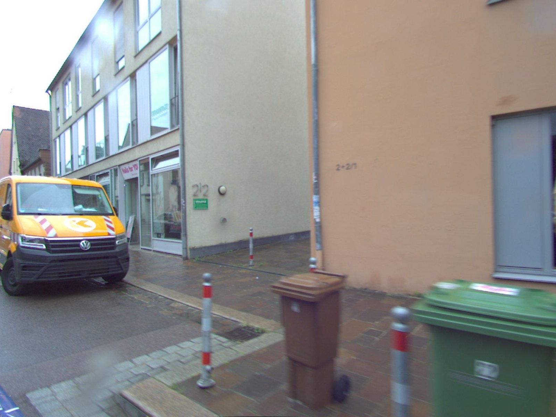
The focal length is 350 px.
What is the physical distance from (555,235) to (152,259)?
10.2m

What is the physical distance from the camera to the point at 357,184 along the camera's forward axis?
6.21 meters

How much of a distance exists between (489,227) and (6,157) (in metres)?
53.5

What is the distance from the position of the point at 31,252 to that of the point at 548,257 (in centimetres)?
792

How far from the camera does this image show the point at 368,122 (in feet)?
20.0

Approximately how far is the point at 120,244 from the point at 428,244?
219 inches

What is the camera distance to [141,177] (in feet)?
40.3

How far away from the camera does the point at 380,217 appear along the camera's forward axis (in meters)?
6.00

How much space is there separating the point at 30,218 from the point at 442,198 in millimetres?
7019

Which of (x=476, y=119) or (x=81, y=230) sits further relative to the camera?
(x=81, y=230)

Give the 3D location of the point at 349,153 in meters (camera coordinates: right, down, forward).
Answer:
(1.28, -0.96, 6.30)

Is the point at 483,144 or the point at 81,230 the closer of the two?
the point at 483,144

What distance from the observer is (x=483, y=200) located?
5.17 meters

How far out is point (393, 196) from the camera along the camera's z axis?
5854 mm

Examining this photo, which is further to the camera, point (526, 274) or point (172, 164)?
point (172, 164)

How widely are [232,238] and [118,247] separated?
4.26 m

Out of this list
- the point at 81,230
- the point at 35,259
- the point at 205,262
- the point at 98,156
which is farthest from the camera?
the point at 98,156

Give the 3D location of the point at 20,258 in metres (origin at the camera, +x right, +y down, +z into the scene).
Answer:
(-4.35, 0.82, 5.63)

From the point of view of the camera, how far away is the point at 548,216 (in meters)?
4.85

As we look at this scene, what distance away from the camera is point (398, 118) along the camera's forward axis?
229 inches

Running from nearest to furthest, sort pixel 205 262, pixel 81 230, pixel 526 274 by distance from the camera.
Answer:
1. pixel 526 274
2. pixel 81 230
3. pixel 205 262

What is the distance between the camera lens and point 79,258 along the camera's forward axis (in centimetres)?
593

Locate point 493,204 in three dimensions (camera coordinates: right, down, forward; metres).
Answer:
(3.05, -0.06, 5.10)
